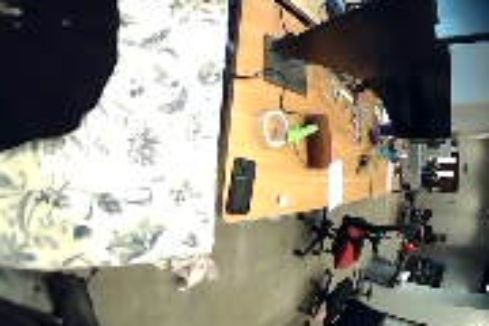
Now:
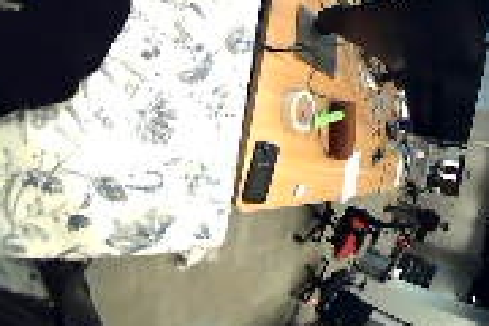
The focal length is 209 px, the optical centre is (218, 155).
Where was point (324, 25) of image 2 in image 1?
[289, 49]
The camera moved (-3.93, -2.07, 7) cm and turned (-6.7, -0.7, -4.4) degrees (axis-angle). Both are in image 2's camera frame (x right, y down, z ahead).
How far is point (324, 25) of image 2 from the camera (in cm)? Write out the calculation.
In image 1: (289, 49)
Lens distortion: too large to triangulate
Depth by eye ≈ 49.3 cm
